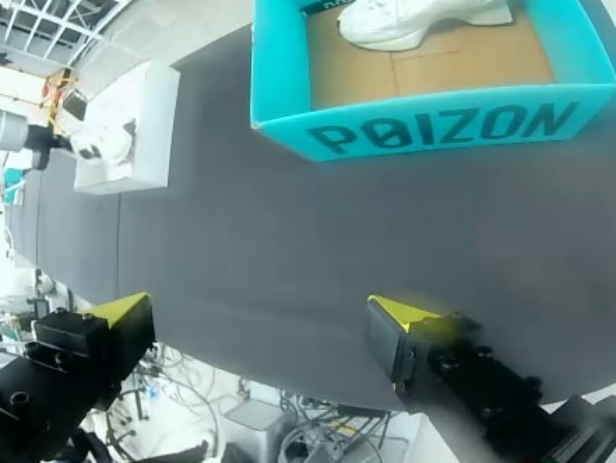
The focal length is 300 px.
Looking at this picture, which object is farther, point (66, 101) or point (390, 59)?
point (66, 101)

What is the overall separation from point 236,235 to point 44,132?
1.893ft

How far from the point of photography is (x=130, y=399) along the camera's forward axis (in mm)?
1957

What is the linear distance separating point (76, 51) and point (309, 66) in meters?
5.002

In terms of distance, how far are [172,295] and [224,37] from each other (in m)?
0.589

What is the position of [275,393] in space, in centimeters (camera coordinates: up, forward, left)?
(-74.4, 119.9, 11.8)

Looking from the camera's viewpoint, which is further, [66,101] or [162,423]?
[162,423]

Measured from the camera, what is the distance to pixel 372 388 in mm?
392

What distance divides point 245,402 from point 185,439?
3.391 feet

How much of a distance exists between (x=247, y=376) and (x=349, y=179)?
0.385 metres

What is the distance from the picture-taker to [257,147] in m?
0.485

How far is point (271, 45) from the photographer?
0.334 metres

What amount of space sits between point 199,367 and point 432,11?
6.201 ft

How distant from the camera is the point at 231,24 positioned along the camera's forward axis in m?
1.598

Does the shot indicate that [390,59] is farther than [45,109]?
No

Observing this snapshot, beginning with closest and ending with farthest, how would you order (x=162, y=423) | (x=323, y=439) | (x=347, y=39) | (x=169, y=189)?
(x=347, y=39), (x=169, y=189), (x=323, y=439), (x=162, y=423)

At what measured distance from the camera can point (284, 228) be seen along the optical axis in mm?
459

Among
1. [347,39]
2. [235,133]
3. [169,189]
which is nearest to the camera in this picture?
[347,39]

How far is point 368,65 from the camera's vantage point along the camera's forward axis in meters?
0.391

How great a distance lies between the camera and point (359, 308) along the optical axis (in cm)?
40.5

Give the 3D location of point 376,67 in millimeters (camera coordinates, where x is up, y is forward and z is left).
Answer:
(239, 386, -111)

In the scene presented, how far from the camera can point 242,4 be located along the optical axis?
61.48 inches

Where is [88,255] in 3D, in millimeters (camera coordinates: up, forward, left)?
(-105, 798, 730)
